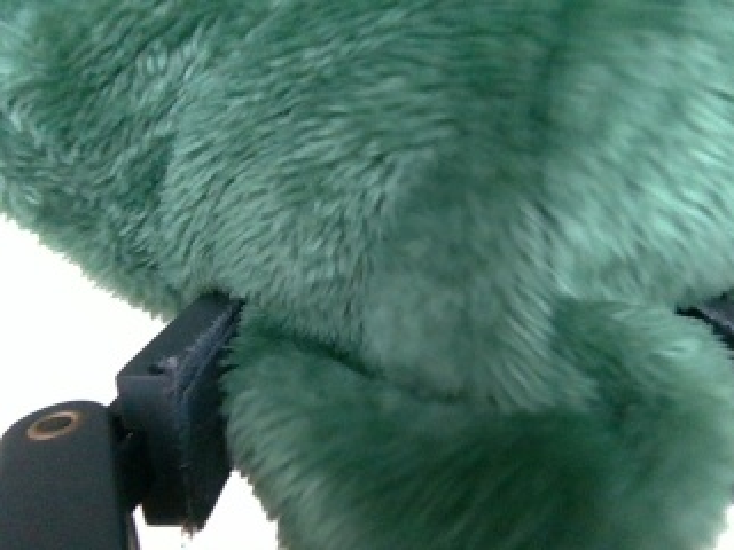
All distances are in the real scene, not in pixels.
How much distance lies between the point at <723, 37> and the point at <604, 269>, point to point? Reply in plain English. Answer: Close to 37 mm.
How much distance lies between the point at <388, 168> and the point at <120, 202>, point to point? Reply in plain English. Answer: Close to 52 mm.
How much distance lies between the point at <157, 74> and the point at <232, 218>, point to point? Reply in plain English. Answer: Close to 29 mm.
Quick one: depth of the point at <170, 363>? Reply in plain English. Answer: Depth: 72 mm.
